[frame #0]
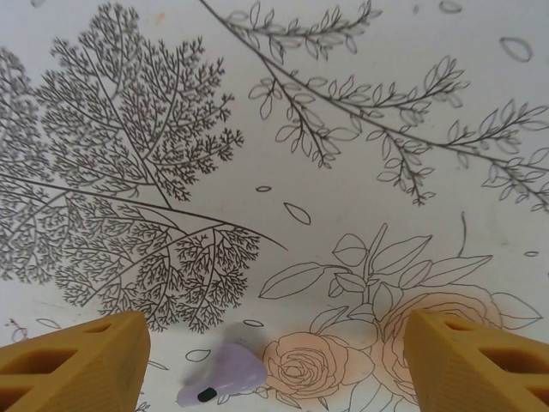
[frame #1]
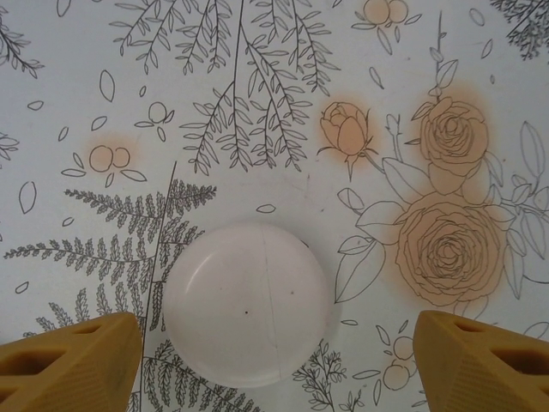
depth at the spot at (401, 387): 11.9cm
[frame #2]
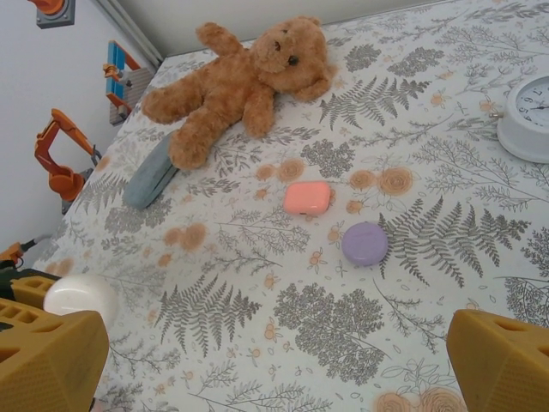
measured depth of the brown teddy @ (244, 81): 53.7cm
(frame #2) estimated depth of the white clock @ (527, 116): 33.0cm
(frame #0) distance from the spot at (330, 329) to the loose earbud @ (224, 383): 3.5cm
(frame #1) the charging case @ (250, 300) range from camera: 10.9cm
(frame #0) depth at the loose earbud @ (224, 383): 9.7cm
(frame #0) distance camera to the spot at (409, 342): 9.2cm
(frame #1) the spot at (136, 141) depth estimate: 11.4cm
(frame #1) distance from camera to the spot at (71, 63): 11.3cm
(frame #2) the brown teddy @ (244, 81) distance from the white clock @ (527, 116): 37.8cm
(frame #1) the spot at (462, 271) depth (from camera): 12.1cm
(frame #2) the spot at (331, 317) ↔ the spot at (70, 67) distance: 77.9cm
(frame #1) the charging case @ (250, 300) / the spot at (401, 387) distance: 6.4cm
